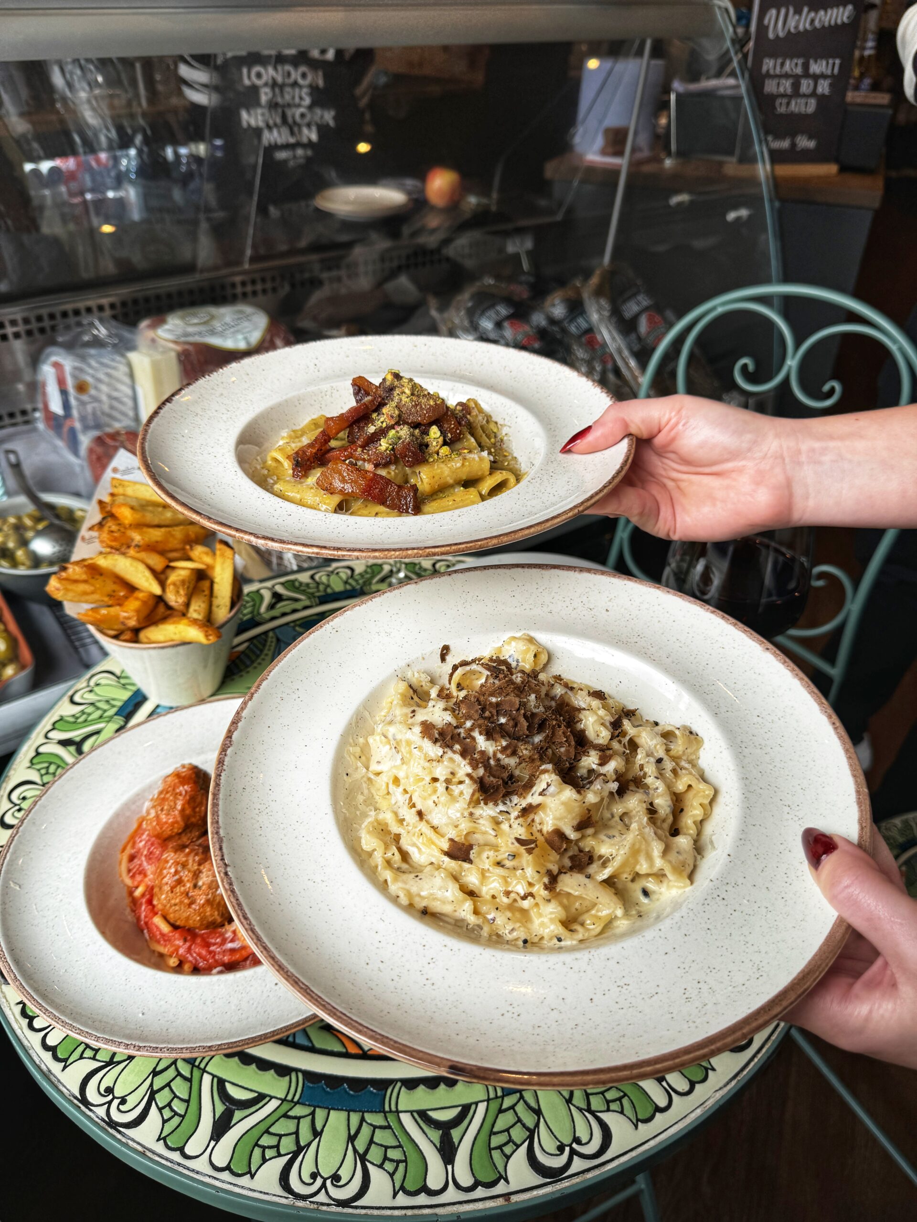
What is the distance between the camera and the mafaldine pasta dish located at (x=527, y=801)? 47.2 centimetres
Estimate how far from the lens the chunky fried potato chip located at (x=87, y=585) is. 58.4 centimetres
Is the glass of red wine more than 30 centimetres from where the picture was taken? Yes
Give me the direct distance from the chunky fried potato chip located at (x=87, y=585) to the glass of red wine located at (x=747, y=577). 40.2 centimetres
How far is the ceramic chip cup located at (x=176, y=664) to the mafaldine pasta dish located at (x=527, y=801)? 24.3 centimetres
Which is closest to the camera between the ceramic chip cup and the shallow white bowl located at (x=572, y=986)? The shallow white bowl
